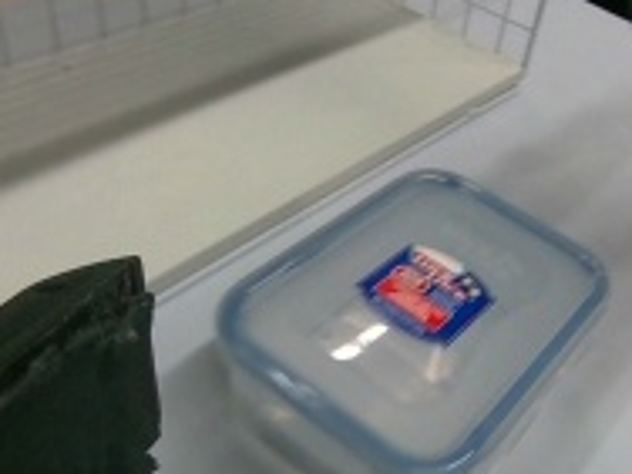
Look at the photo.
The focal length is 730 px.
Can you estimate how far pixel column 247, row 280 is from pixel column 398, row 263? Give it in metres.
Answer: about 0.049 metres
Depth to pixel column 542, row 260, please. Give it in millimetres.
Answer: about 256 millimetres
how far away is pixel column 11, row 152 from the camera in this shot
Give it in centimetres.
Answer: about 33.0 centimetres
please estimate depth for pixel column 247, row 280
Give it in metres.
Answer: about 0.235 metres
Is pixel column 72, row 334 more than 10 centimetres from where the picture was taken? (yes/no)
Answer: no
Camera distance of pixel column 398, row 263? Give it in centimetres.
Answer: about 24.3 centimetres
